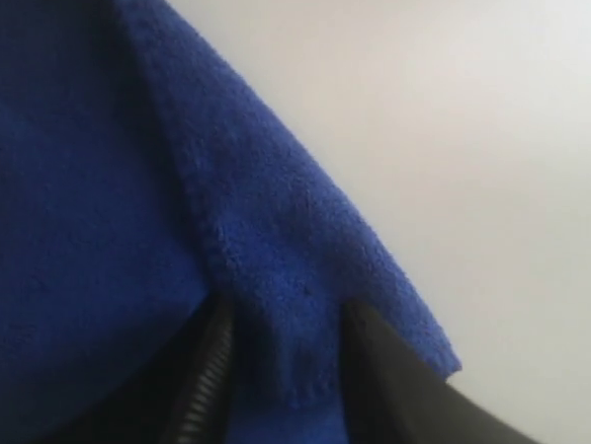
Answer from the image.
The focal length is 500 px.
From the camera, how far is the spot at (52, 286)? Roughly 0.111 metres
Distance between the spot at (493, 382) and the spot at (321, 164) please Roughly 0.093 metres
Does the spot at (321, 164) fall at a range of less than 0.3 metres from the camera? (yes/no) Yes
Depth-wise, the spot at (271, 2) or the spot at (83, 141): which comes first? The spot at (83, 141)
Which is the far one, the spot at (587, 14) or the spot at (332, 377)? The spot at (587, 14)
